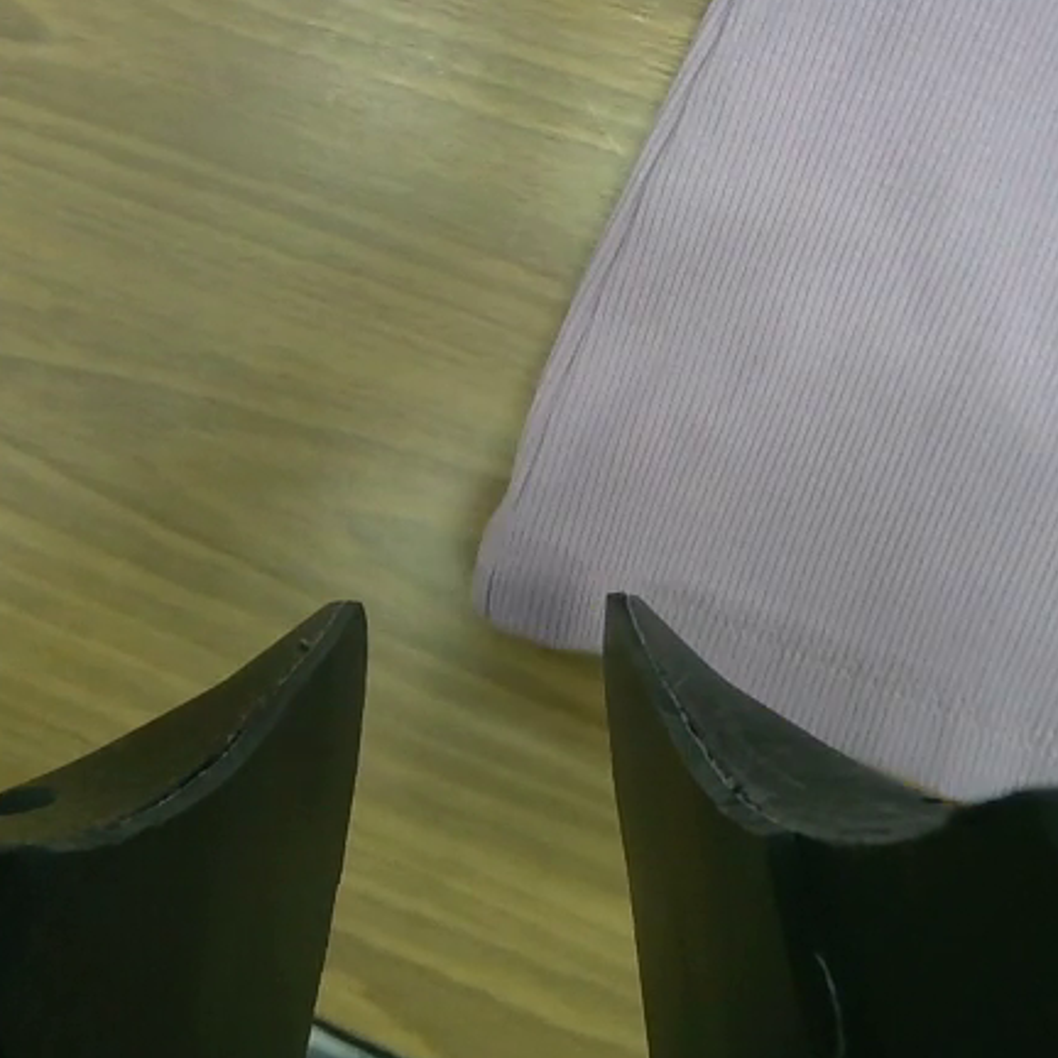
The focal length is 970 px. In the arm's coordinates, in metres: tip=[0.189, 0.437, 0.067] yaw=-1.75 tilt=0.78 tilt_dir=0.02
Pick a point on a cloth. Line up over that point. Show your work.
Cloth: at (917, 400)
Where the gripper would land: (527, 578)
Offset right in the picture ≈ 0.068 m
Offset up in the picture ≈ 0.034 m
Picture right, in the arm's axes = (cos(yaw), sin(yaw)) = (cos(-1.75), sin(-1.75)) = (-0.178, -0.984)
Picture up, in the arm's axes = (-sin(yaw), cos(yaw)) = (0.984, -0.178)
Move = offset right × picture right + offset up × picture up = 0.068 × (-0.178, -0.984) + 0.034 × (0.984, -0.178) = (0.021, -0.073) m
New position = tip + move = (0.189, 0.437) + (0.021, -0.073) = (0.210, 0.364) m
Distance to move = √(0.021² + (-0.073)²) = 0.076 m
Lined up before moving (within 0.02 m)? 0.076 ≥ 0.02, so no
